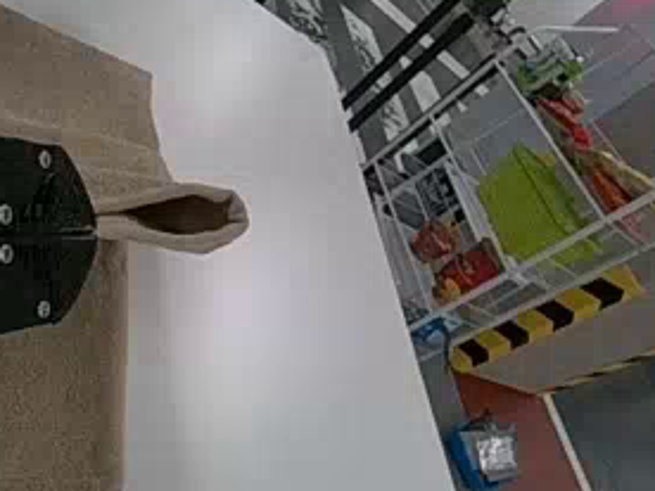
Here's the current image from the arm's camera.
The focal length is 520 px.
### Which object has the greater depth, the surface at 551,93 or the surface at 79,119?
The surface at 551,93.

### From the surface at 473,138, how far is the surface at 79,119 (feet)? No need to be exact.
6 ft.

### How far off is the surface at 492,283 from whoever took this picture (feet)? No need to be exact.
5 ft.

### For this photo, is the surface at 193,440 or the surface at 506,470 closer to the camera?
The surface at 193,440.

